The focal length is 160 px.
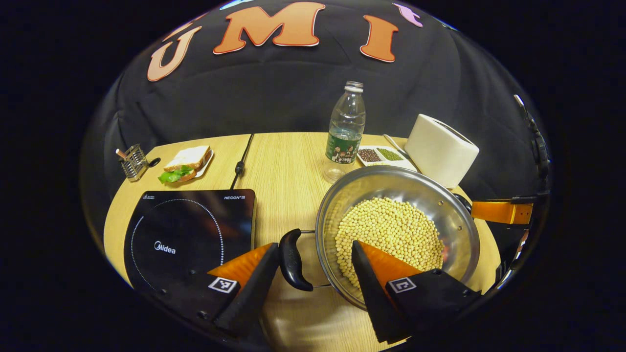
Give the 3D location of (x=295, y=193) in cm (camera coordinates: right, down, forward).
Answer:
(-3.6, 3.9, 31.5)

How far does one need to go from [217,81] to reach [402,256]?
0.743 meters

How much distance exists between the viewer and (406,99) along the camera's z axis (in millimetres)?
470

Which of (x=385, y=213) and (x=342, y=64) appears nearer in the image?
(x=385, y=213)

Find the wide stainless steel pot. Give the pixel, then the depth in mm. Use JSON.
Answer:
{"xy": [440, 205], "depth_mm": 220}

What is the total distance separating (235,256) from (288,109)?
0.538 meters

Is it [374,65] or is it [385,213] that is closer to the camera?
[385,213]

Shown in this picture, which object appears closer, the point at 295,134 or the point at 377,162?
the point at 377,162

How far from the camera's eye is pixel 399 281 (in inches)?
2.58

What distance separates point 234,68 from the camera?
1.185 ft

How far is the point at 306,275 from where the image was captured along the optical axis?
0.181 meters

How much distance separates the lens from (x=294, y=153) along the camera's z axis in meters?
0.435

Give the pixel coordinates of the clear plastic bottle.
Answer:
(346, 128)

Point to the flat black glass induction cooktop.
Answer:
(190, 234)

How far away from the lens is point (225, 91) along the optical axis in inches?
16.61

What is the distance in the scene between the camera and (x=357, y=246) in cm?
13.7

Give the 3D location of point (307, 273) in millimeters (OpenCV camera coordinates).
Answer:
(-7, 157, 185)

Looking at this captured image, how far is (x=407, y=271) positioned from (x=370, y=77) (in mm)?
608

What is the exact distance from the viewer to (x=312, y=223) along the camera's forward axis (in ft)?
0.859

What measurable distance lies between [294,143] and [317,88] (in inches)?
9.44
